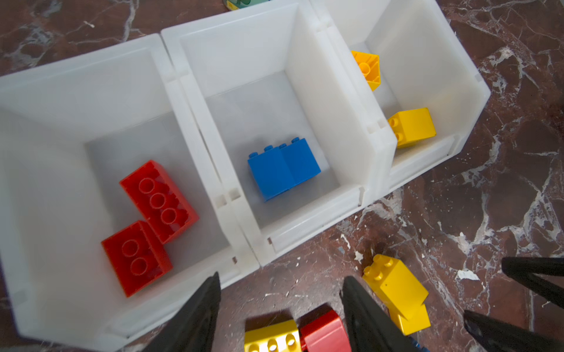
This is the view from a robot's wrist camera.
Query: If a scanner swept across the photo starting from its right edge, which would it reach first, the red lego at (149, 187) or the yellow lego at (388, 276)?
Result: the yellow lego
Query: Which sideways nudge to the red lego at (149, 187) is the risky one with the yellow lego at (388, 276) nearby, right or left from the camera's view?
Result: right
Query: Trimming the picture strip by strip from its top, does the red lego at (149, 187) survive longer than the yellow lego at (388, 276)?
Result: no
